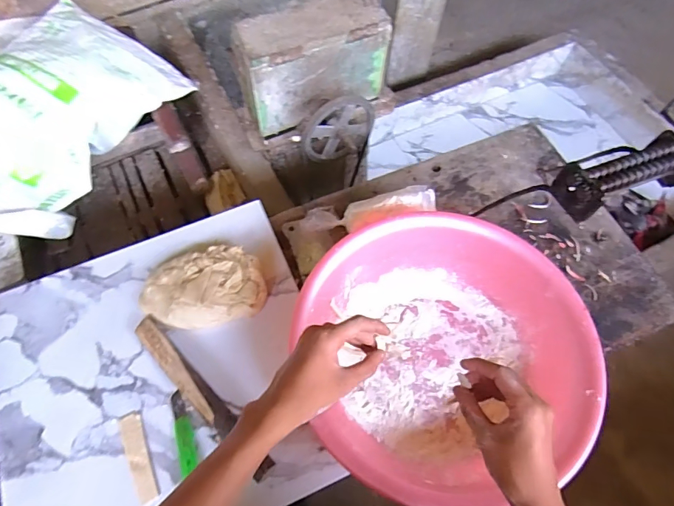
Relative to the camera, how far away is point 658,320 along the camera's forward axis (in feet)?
2.459

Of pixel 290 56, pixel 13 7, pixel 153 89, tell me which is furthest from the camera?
pixel 13 7

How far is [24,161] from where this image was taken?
995 mm

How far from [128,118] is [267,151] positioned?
36.3cm

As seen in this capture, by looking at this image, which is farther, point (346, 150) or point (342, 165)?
point (342, 165)

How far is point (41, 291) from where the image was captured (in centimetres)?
72.8

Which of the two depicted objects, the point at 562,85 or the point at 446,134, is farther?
the point at 562,85

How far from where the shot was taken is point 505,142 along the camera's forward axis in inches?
36.07

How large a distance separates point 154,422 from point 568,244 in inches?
30.29

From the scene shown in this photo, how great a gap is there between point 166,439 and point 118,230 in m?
0.776

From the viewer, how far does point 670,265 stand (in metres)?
1.589

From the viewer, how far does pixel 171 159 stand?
1283mm

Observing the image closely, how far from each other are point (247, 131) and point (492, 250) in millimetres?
708

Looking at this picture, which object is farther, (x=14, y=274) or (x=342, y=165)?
(x=342, y=165)

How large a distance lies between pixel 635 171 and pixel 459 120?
1556 mm

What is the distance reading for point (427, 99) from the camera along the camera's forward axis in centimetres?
191.4

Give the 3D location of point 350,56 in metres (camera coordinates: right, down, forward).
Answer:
(0.032, -0.466, 1.034)

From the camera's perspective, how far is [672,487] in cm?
145.6

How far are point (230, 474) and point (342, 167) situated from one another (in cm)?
103.3

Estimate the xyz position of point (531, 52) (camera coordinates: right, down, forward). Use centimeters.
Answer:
(89.7, -92.4, 200.9)

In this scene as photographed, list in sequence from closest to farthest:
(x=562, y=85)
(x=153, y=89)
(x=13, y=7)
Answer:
(x=153, y=89)
(x=13, y=7)
(x=562, y=85)

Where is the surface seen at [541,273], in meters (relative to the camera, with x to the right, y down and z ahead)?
(0.314, 0.032, 0.666)

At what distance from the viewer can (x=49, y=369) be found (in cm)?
66.8
